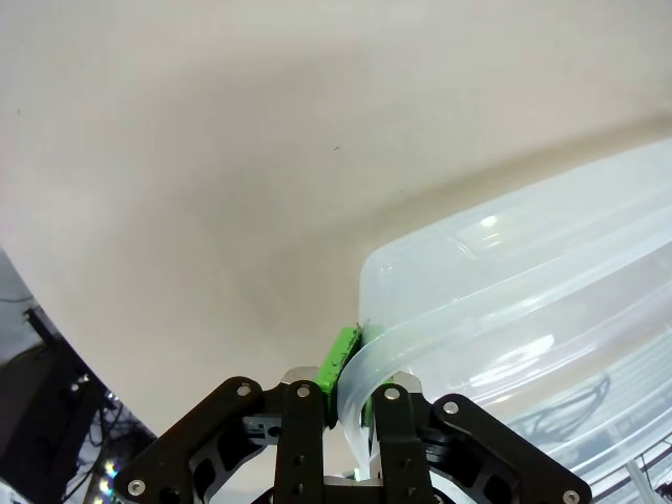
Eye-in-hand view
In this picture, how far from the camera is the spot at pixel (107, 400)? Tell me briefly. Somewhere near 1232mm.
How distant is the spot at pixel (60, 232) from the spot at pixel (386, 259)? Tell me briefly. Around 198mm.
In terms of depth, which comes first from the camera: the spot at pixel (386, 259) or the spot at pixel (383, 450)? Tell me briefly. The nearer one is the spot at pixel (383, 450).
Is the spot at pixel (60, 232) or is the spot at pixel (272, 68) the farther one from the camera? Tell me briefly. It's the spot at pixel (60, 232).
